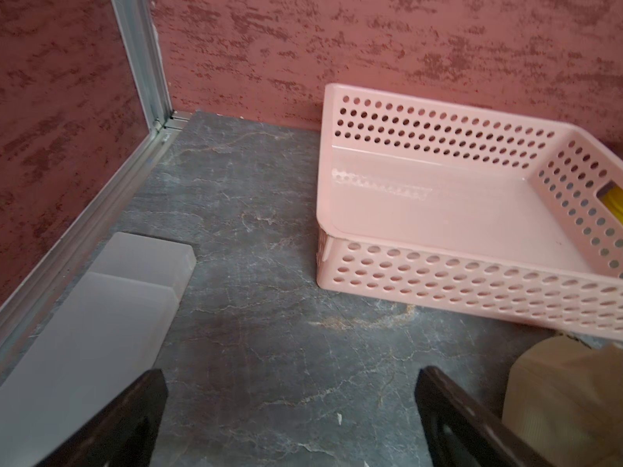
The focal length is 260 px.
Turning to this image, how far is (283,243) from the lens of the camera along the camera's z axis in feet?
0.90

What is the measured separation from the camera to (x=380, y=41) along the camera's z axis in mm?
367

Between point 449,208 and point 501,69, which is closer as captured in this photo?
point 449,208

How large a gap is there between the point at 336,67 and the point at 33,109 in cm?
36.4

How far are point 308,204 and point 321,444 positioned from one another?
215 millimetres

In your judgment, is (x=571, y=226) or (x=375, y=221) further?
(x=571, y=226)

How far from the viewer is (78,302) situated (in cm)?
17.6

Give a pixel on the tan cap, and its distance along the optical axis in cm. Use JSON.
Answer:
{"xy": [586, 404], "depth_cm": 15.5}

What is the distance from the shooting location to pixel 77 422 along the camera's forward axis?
14.2 centimetres

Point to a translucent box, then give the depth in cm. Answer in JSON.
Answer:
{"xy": [89, 323], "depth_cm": 17.0}

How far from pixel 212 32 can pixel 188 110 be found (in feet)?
0.42

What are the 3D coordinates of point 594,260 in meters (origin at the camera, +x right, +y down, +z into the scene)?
(0.316, 0.028, 0.322)

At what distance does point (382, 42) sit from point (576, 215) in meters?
0.32

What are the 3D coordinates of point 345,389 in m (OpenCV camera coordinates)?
(0.025, 0.109, 0.200)

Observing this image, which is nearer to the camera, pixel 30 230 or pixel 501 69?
pixel 30 230

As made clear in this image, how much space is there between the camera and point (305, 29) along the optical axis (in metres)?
0.36

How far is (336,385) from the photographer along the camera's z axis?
200 mm

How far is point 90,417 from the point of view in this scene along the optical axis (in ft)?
0.48

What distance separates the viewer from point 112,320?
0.576 feet
